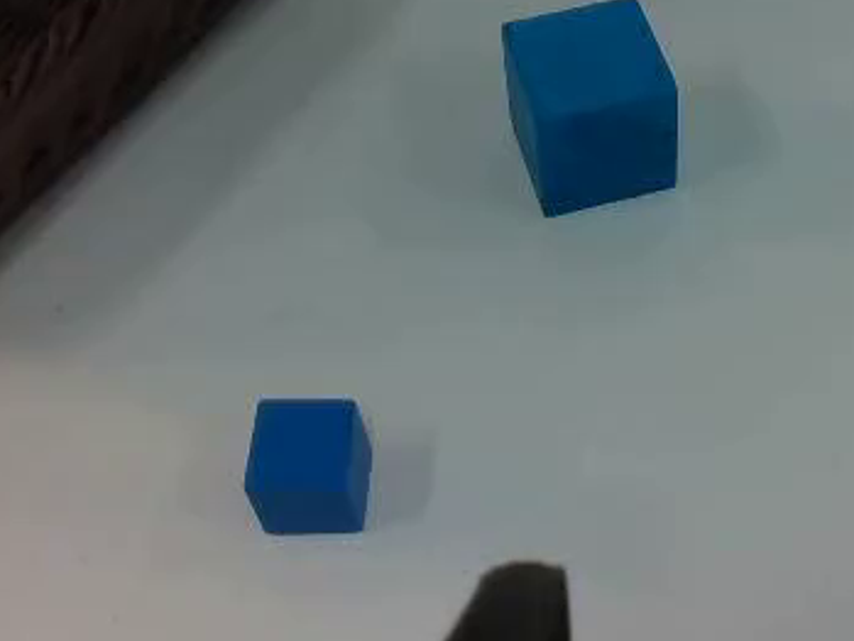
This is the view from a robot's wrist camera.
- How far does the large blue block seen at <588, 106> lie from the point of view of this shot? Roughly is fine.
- The large blue block seen at <588, 106> is at a depth of 49 centimeters.
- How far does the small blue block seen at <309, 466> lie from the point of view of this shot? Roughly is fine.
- The small blue block seen at <309, 466> is at a depth of 42 centimeters.
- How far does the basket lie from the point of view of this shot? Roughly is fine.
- The basket is at a depth of 47 centimeters.
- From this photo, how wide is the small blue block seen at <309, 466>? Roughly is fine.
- The width of the small blue block seen at <309, 466> is 4 centimeters.
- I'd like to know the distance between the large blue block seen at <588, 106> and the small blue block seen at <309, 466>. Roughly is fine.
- The 3D distance between the large blue block seen at <588, 106> and the small blue block seen at <309, 466> comes to 15 centimeters.
